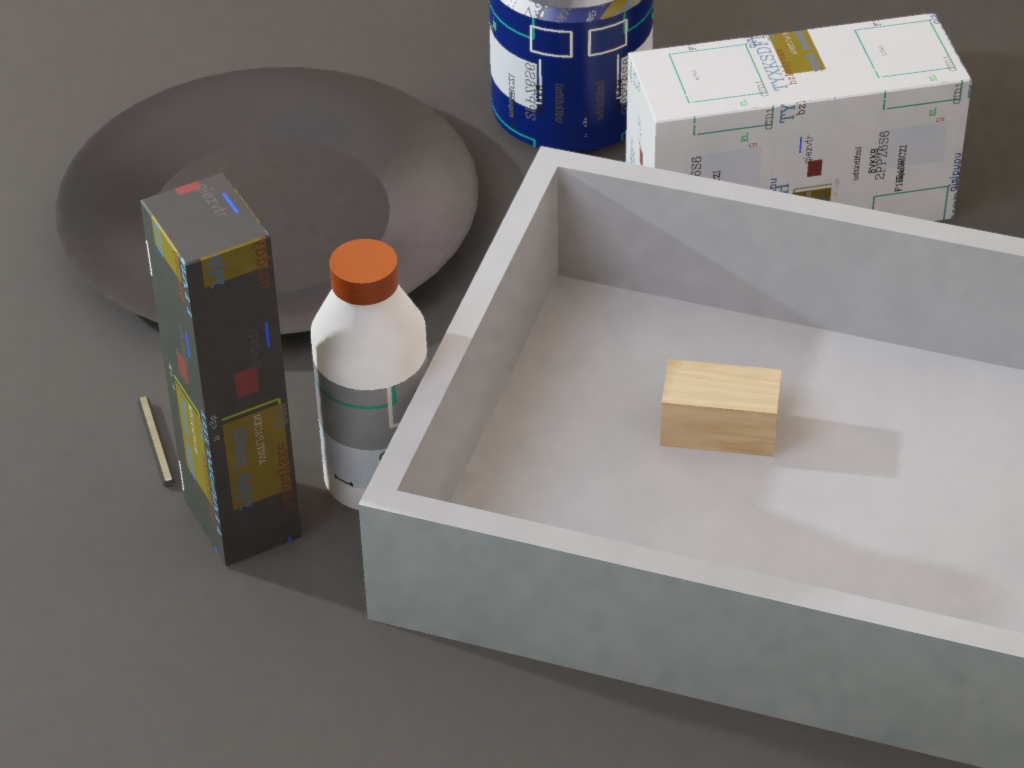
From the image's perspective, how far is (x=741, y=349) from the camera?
1275 mm

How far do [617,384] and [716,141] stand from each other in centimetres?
13.4

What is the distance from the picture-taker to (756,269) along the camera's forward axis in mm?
1272

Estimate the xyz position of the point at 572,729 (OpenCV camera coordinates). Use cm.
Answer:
(2.6, 15.0, 110.5)

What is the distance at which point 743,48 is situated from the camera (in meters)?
1.308

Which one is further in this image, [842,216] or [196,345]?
[842,216]

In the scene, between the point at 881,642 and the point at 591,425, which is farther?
the point at 591,425

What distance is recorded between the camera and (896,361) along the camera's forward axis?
1267mm

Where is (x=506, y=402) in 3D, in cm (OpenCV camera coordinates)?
(-0.3, 0.9, 124.9)

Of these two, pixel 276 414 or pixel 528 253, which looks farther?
pixel 528 253

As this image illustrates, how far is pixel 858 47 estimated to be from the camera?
4.289ft

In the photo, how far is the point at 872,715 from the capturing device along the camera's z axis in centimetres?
108.7

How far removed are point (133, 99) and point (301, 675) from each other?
438 mm

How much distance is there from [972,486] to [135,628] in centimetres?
39.6

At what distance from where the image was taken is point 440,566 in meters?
1.112

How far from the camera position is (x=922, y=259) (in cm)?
123.4

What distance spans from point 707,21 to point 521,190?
0.278 m
